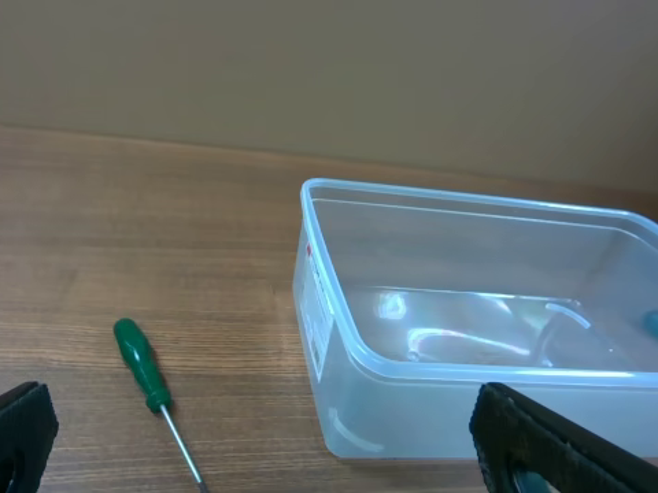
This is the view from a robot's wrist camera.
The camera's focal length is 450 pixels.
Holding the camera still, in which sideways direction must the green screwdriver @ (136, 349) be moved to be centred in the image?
Right.

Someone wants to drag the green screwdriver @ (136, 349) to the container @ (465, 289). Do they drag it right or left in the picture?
Right.

